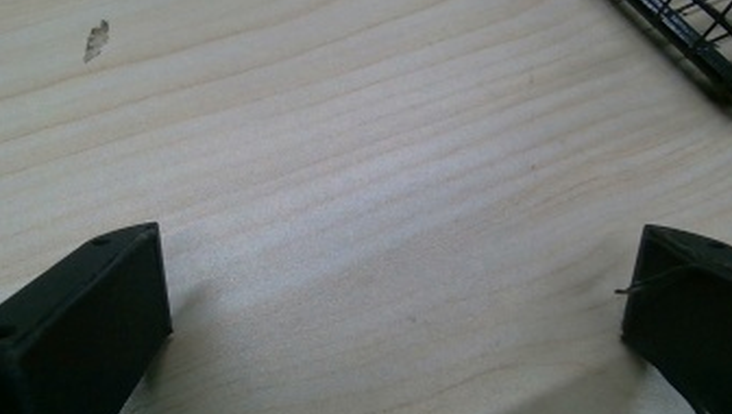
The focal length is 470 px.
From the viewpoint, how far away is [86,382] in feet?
0.206

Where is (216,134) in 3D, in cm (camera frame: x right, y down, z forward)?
(-3.7, -1.8, 11.7)

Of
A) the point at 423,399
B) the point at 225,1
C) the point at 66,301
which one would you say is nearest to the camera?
the point at 66,301

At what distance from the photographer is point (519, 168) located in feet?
0.372

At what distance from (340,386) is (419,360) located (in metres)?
0.016

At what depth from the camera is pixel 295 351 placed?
0.093m

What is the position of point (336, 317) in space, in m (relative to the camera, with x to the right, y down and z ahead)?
(-0.006, 0.023, 0.097)

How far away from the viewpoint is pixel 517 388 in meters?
0.090

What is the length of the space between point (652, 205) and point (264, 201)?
8.9cm

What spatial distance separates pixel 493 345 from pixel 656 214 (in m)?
0.050

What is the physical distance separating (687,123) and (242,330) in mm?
118

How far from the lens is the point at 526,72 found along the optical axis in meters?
0.127

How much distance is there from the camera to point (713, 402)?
66 millimetres

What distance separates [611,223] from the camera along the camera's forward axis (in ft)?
0.351

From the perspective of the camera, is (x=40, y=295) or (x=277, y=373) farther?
(x=277, y=373)

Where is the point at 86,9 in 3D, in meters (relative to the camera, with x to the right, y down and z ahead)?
(-0.083, -0.059, 0.138)

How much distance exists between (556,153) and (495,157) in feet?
0.049

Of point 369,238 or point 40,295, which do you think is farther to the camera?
point 369,238

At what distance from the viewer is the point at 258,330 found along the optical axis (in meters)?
0.095

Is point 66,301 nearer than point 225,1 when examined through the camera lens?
Yes

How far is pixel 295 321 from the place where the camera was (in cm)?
9.6

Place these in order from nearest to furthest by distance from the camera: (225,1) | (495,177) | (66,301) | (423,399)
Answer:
(66,301) → (423,399) → (495,177) → (225,1)

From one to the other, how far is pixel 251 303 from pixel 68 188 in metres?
0.055
